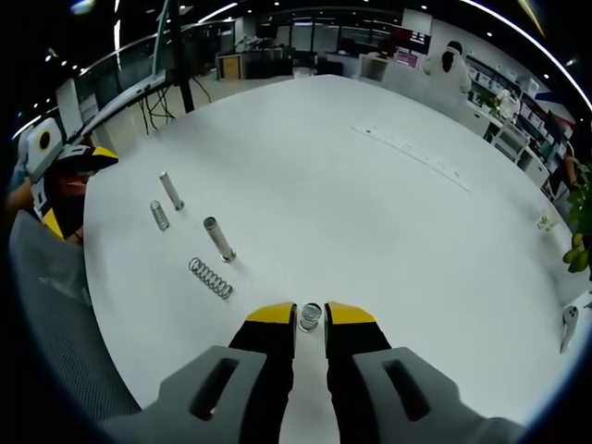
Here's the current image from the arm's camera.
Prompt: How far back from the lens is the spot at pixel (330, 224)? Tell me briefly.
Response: I'd estimate 22.4 cm.

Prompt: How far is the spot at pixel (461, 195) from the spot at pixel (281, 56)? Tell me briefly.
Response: Estimated: 544.4 cm.

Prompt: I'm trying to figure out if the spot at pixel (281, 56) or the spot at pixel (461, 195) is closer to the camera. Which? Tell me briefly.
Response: It looks like the spot at pixel (461, 195) is nearer.

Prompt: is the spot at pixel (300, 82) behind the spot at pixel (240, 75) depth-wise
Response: No.

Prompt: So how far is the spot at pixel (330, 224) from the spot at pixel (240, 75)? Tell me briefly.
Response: About 572.9 cm.

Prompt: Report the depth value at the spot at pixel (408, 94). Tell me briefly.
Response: 75.6 cm from the camera.

